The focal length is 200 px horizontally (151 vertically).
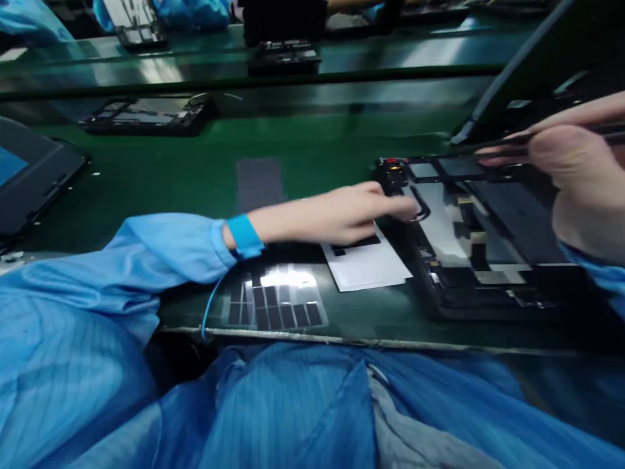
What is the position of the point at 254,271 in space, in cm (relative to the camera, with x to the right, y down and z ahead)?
(-6.5, 5.5, 21.7)

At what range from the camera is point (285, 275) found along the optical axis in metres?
0.22

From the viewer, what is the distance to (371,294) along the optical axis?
0.22m

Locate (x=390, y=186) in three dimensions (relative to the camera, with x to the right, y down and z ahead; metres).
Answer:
(0.091, -0.077, 0.275)

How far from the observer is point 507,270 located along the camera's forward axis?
9.00 inches

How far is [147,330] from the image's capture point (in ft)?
0.50

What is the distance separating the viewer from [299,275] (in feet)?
0.73

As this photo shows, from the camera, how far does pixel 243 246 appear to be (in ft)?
0.52

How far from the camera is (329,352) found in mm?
197

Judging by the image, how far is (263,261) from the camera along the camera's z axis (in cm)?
22.4

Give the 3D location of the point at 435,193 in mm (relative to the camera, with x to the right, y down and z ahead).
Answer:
(141, -65, 282)

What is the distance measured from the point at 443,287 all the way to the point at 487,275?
0.04 m

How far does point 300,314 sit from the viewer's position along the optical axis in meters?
0.20
